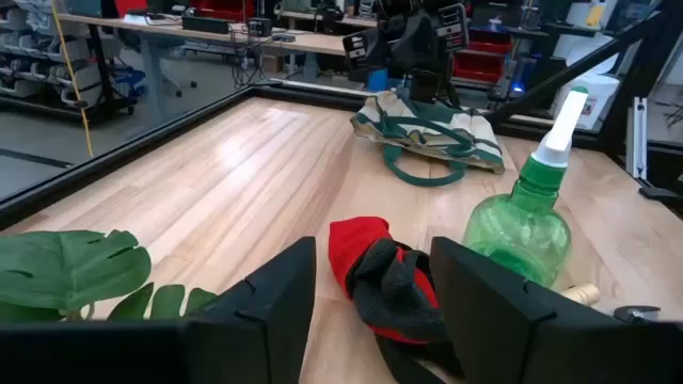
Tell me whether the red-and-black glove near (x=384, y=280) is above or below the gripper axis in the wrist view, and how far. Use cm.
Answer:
7.3 down
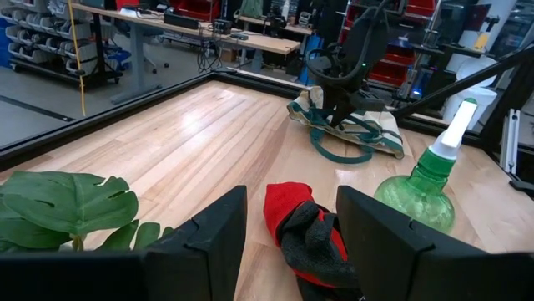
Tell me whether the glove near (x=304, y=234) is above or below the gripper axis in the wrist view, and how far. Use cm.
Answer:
9.5 down
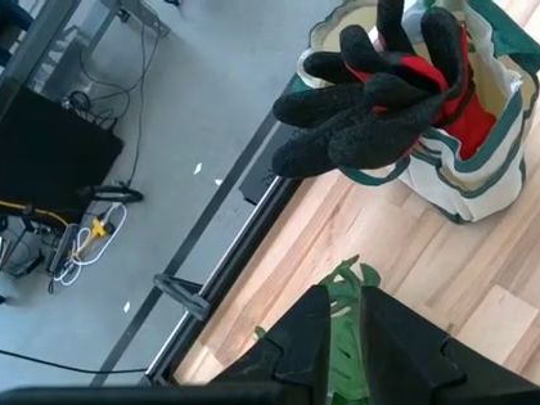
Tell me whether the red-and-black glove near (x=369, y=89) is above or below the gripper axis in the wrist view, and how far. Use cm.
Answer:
5.2 up
